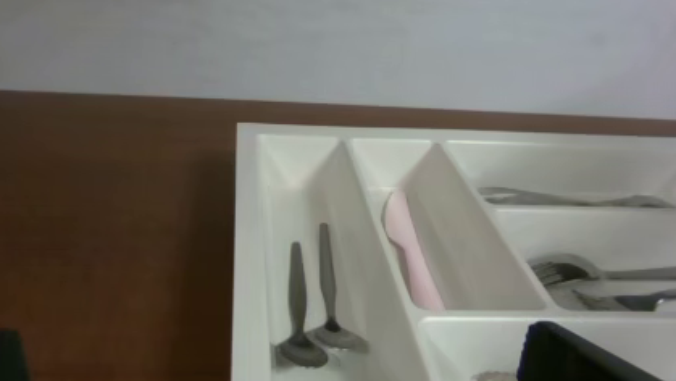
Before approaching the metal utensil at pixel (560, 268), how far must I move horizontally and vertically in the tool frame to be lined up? 0.199 m to the right / 0.153 m down
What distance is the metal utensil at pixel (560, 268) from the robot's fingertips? approx 0.338 m
